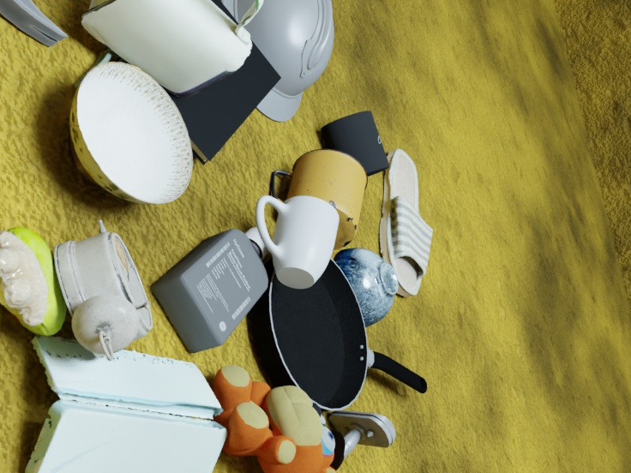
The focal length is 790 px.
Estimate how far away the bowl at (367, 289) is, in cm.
110.0
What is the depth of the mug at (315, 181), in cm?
101.5
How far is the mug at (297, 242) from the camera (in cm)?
88.7
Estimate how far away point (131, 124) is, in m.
0.73
